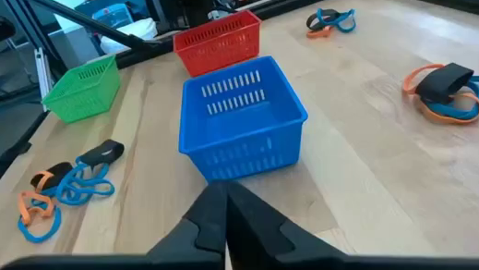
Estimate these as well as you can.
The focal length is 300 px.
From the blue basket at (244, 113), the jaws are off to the left as seen in the photo.
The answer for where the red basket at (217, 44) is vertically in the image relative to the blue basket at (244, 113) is up.
